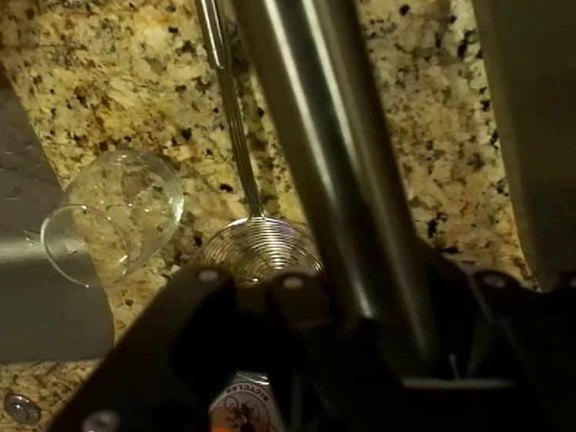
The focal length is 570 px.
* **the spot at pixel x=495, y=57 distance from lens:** 0.38 m.
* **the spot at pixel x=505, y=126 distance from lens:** 0.40 m.
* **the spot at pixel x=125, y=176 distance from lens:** 0.48 m.
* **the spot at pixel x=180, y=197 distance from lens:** 0.47 m.
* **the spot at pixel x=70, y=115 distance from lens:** 0.47 m.
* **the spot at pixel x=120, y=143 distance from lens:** 0.48 m.
